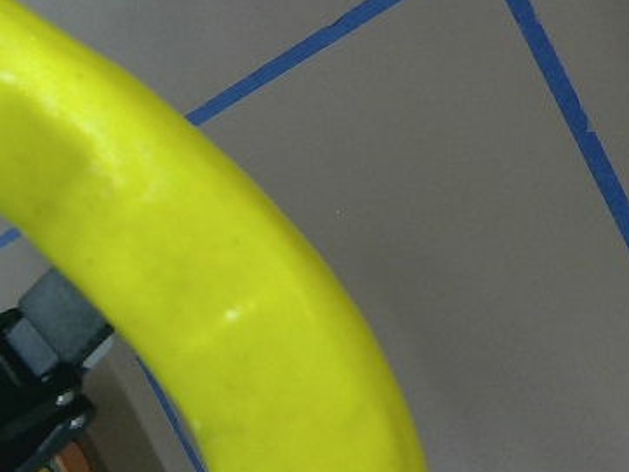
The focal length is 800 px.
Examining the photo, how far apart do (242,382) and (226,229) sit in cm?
2.5

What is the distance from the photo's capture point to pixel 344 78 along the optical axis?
44.9 cm

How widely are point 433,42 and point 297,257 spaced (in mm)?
307

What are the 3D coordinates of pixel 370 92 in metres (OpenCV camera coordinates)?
(0.031, -0.079, 0.444)

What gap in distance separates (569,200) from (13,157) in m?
0.325

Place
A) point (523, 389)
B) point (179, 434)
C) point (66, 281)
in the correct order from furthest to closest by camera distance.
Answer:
point (179, 434) → point (523, 389) → point (66, 281)

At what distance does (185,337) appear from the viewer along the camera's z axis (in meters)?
0.133

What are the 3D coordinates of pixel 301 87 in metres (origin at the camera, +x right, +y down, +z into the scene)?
(-0.008, -0.087, 0.467)

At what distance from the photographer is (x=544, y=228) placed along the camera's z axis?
0.420m

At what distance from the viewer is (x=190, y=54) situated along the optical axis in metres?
0.503

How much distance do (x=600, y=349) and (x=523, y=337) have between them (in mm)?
39

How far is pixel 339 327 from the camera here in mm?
130

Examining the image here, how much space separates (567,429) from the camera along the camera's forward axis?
45.7cm

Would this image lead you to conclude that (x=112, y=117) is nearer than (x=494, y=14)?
Yes

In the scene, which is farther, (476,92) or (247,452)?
(476,92)

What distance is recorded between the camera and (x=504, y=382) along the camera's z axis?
468 mm

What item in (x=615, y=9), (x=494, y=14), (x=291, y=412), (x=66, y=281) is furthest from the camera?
(x=494, y=14)

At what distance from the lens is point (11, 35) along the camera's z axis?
136 mm

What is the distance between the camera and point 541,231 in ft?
1.383

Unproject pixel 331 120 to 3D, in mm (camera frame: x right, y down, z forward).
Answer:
(9, -67, 464)

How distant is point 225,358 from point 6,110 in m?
0.057

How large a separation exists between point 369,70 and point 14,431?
296mm

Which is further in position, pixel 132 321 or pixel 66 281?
pixel 66 281
